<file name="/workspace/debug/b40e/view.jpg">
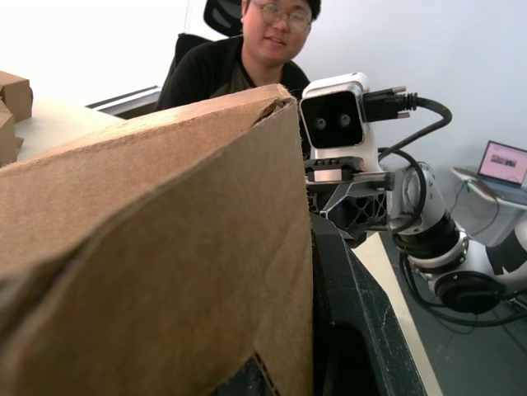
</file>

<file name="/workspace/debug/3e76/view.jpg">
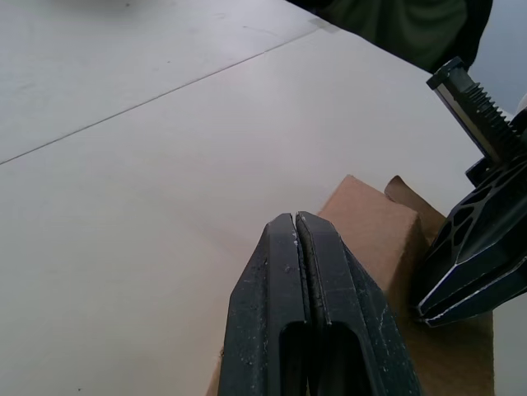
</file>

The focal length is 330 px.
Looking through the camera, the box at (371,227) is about 0.12 m away.
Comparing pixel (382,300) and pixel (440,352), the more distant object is pixel (440,352).
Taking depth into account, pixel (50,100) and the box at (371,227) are 0.26 m apart.
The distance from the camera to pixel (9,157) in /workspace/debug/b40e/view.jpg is 0.50 m.
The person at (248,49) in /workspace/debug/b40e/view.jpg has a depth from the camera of 0.88 m.
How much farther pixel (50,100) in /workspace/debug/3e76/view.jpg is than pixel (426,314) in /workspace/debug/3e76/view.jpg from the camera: 0.15 m.
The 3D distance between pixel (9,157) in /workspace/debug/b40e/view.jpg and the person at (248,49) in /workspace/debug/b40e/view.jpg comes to 0.62 m.
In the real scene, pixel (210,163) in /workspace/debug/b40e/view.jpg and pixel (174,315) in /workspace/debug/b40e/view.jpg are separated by 0.02 m, point to point.
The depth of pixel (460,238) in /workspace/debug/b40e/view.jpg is 0.34 m.
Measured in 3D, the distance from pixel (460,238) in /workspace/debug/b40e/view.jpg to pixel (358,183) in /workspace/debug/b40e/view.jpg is 0.20 m.
